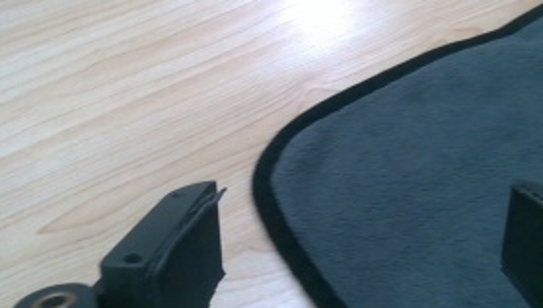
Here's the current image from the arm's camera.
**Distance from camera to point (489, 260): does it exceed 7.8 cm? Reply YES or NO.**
YES

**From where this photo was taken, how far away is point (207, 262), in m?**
0.094 m

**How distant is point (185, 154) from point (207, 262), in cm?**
11.8 cm

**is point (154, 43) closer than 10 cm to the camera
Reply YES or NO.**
NO

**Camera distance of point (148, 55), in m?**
0.246 m

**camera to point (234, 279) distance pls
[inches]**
6.8 in

